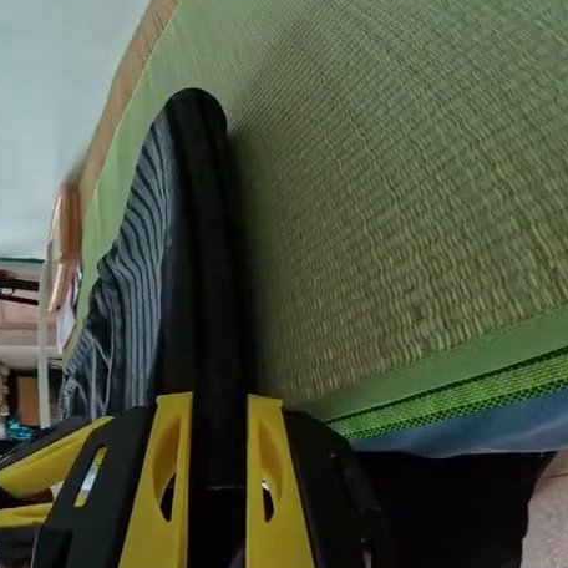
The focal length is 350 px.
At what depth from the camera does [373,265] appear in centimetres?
27.6

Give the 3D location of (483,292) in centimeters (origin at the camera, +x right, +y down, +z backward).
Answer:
(12.2, -0.3, -20.5)

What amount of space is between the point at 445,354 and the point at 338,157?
19.8cm

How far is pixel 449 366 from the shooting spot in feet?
0.693

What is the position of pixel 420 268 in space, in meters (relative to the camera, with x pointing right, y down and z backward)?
(0.094, -0.015, -0.245)

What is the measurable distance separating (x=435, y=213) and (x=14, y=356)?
4.109m

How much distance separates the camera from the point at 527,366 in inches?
6.88

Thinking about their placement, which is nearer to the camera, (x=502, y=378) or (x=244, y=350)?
(x=502, y=378)

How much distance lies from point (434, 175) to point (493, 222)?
58 mm

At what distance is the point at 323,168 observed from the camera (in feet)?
1.105

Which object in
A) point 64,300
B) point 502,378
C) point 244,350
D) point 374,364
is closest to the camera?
point 502,378

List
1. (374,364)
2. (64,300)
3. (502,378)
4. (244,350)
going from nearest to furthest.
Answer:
(502,378), (374,364), (244,350), (64,300)

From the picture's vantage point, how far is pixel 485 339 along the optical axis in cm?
19.8

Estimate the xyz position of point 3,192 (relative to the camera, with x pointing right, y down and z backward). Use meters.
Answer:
(-1.377, -0.598, -1.482)

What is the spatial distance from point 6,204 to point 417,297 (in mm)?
2075

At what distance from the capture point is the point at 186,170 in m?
0.388

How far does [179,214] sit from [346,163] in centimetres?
16.8

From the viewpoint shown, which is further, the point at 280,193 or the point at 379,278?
the point at 280,193

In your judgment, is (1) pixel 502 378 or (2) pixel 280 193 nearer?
(1) pixel 502 378

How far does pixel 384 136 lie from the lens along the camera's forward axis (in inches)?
11.34

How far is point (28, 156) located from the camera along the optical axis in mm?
1393

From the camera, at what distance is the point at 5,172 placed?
4.582ft

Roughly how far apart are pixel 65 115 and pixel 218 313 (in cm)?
153.1
